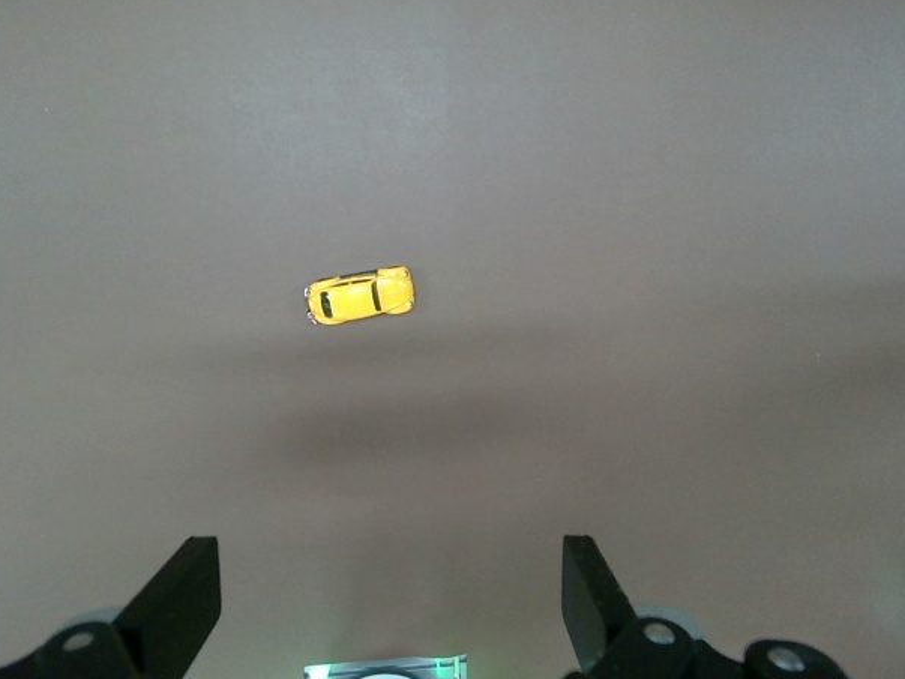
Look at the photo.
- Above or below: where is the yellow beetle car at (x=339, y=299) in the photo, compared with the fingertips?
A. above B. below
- A
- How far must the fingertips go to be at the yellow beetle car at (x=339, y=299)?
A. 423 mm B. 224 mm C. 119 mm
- A
